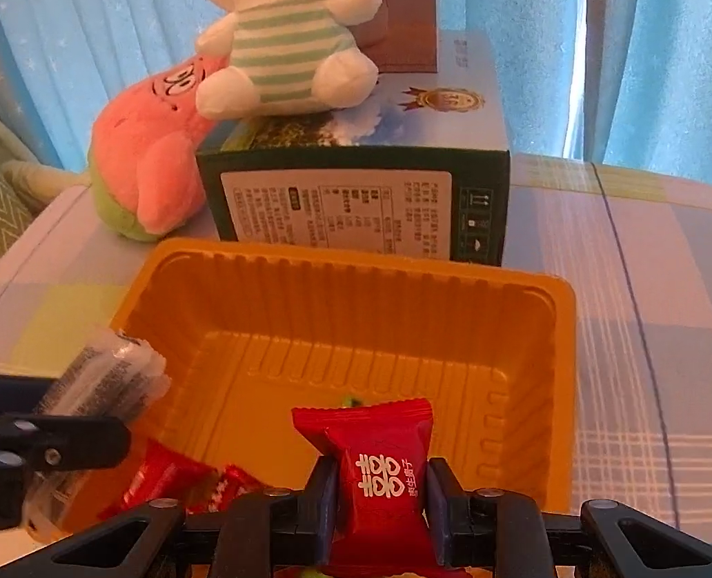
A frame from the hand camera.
**Question:** How far from the camera would you say the surface at (52, 281) is?
**Answer:** 44.9 cm

**Question:** How much distance separates the camera from the surface at (154, 312)?
**Answer:** 32.2 cm

**Question:** how far away is the surface at (181, 553) from the camera in this shot
**Answer:** 7.8 cm

**Question:** Which one's further back, the surface at (243, 400) or the surface at (549, 295)?
**Answer:** The surface at (243, 400)

**Question:** Need depth of the surface at (364, 302) from the camera.
**Answer:** 31.5 cm

